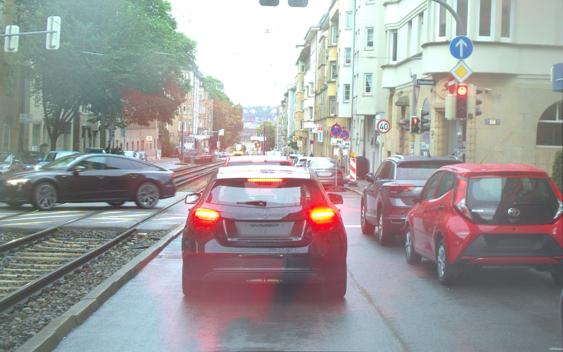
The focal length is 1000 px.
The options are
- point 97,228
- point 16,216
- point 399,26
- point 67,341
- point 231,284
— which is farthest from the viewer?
point 399,26

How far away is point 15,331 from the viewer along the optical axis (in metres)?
8.77

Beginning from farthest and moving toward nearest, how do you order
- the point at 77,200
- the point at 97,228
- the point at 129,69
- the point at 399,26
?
the point at 129,69, the point at 399,26, the point at 77,200, the point at 97,228

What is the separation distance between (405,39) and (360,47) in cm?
2445

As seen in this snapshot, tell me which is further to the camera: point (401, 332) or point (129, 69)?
point (129, 69)

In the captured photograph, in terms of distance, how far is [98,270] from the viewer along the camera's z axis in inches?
534

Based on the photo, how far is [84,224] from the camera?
20.2 m

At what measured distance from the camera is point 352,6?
75464 mm

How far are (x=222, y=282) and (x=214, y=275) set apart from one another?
0.35ft

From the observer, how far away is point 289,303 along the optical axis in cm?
1035

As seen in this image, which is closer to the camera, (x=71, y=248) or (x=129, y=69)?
(x=71, y=248)

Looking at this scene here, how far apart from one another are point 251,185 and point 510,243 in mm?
3301

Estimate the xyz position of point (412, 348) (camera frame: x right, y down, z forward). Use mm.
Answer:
(1082, 1427, 8186)

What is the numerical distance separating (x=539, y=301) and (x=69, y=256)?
794 cm

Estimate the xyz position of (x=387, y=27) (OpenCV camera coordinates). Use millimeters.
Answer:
(6384, -8493, 59327)

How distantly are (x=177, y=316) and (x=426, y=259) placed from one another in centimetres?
540

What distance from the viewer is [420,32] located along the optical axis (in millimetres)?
47378

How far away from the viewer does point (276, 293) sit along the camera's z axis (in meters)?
10.4

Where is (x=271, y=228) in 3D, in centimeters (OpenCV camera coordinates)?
(-9, 57, 1036)

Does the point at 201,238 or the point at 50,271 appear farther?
the point at 50,271

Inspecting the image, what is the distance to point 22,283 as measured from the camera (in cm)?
1267

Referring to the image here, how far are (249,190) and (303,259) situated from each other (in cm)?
91

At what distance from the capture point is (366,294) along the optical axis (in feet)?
33.8
